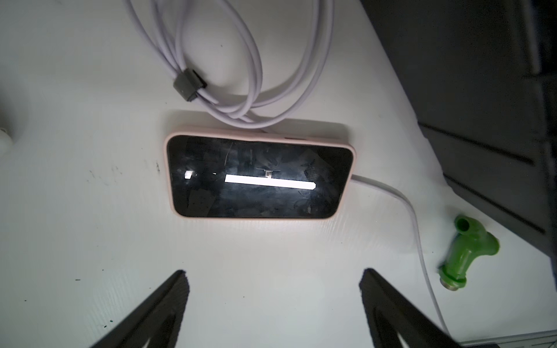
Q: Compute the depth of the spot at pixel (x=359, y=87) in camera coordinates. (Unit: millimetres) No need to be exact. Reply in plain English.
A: Close to 151 mm.
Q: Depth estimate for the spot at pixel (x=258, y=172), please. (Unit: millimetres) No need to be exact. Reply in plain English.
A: Close to 159 mm.
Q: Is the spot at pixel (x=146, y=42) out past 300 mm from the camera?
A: Nope
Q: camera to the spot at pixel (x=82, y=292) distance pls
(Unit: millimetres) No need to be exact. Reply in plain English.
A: Its depth is about 194 mm.
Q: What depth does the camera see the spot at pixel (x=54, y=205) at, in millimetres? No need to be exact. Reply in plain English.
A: Roughly 153 mm from the viewpoint.
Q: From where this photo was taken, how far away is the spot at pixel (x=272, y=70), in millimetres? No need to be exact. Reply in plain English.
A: I'd estimate 137 mm.
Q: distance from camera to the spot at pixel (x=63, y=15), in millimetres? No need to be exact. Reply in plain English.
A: Close to 110 mm.
